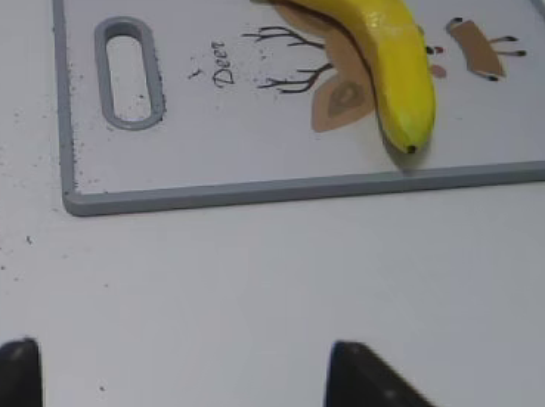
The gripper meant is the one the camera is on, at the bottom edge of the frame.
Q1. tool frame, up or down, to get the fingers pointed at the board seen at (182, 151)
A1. down

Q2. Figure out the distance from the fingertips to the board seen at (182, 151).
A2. 32.9 cm

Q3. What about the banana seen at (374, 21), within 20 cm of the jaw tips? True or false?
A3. false

